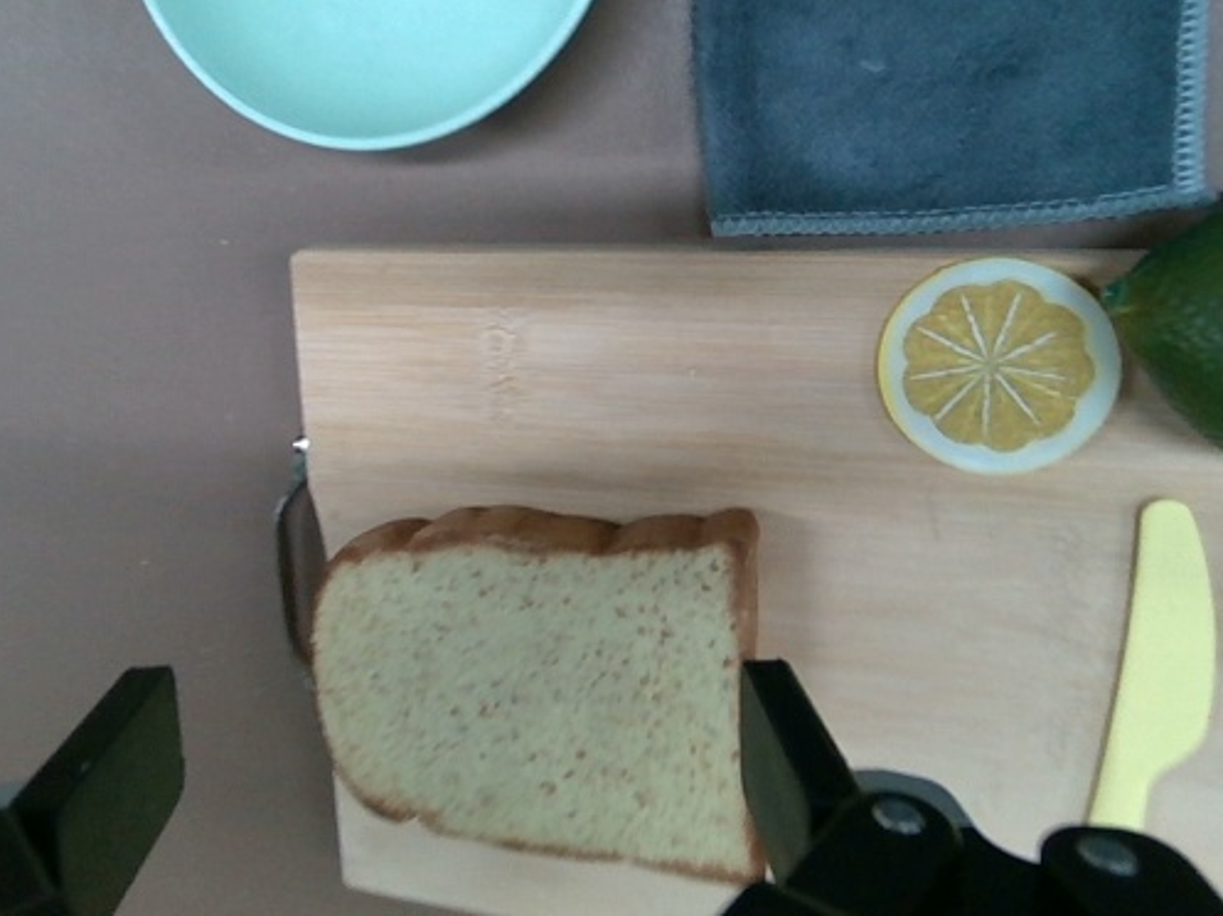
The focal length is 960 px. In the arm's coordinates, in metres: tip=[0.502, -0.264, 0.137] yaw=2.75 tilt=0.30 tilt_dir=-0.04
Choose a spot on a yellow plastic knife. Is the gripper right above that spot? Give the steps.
Yellow plastic knife: at (1155, 656)
Spot straight below the gripper: (605, 437)
Offset right in the image ≈ 0.152 m
Offset up in the image ≈ -0.049 m
Image right, in the arm's axes = (cos(yaw), sin(yaw)) = (cos(2.75), sin(2.75)) = (-0.924, 0.382)
Image up, in the arm's axes = (-sin(yaw), cos(yaw)) = (-0.382, -0.924)
Move = offset right × image right + offset up × image up = 0.152 × (-0.924, 0.382) + (-0.049) × (-0.382, -0.924) = (-0.122, 0.103) m
New position = tip + move = (0.502, -0.264) + (-0.122, 0.103) = (0.380, -0.161) m
Distance to move = √((-0.122)² + 0.103²) = 0.160 m
Lined up (within 0.02 m)? 0.160 ≥ 0.02, so no
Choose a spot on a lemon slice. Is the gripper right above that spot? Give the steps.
Lemon slice: at (995, 363)
Spot straight below the gripper: (605, 437)
Offset right in the image ≈ 0.104 m
Offset up in the image ≈ 0.030 m
Image right, in the arm's axes = (cos(yaw), sin(yaw)) = (cos(2.75), sin(2.75)) = (-0.924, 0.382)
Image up, in the arm's axes = (-sin(yaw), cos(yaw)) = (-0.382, -0.924)
Move = offset right × image right + offset up × image up = 0.104 × (-0.924, 0.382) + 0.030 × (-0.382, -0.924) = (-0.108, 0.012) m
New position = tip + move = (0.502, -0.264) + (-0.108, 0.012) = (0.394, -0.252) m
Distance to move = √((-0.108)² + 0.012²) = 0.109 m
Lined up (within 0.02 m)? 0.109 ≥ 0.02, so no
